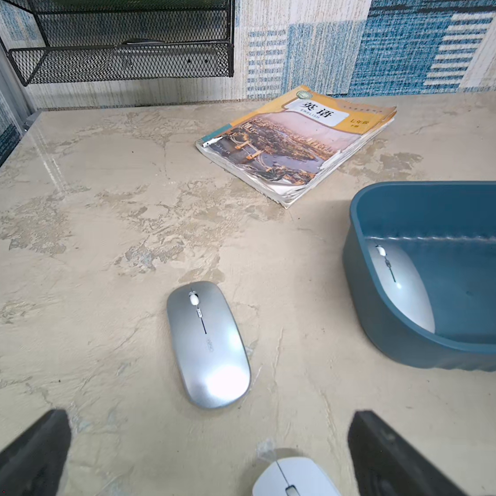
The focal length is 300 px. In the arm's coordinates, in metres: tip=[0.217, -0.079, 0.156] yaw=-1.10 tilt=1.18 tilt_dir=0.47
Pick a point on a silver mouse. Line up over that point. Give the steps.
Silver mouse: at (401, 281)
Where the gripper would land: (217, 479)
Offset right in the image: about 0.163 m
Offset up in the image: about 0.128 m
Image right, in the arm's axes = (cos(yaw), sin(yaw)) = (cos(-1.10), sin(-1.10)) = (0.454, -0.891)
Image up, in the arm's axes = (-sin(yaw), cos(yaw)) = (0.891, 0.454)
Move = offset right * image right + offset up * image up = 0.163 * (0.454, -0.891) + 0.128 * (0.891, 0.454) = (0.188, -0.087) m
Target = tip + move = (0.217, -0.079) + (0.188, -0.087) = (0.405, -0.166) m
Distance to move = sqrt(0.188^2 + (-0.087)^2) = 0.207 m
Lined up before moving (within 0.02 m)? 0.207 >= 0.02, so no
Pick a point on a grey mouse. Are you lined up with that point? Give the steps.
Grey mouse: at (213, 364)
Where the gripper would land: (217, 479)
Offset right in the image: about -0.002 m
Offset up in the image: about 0.066 m
Image right, in the arm's axes = (cos(yaw), sin(yaw)) = (cos(-1.10), sin(-1.10)) = (0.454, -0.891)
Image up, in the arm's axes = (-sin(yaw), cos(yaw)) = (0.891, 0.454)
Move = offset right * image right + offset up * image up = -0.002 * (0.454, -0.891) + 0.066 * (0.891, 0.454) = (0.058, 0.032) m
Target = tip + move = (0.217, -0.079) + (0.058, 0.032) = (0.275, -0.047) m
Distance to move = sqrt(0.058^2 + 0.032^2) = 0.066 m
Lined up (within 0.02 m)? 0.066 >= 0.02, so no
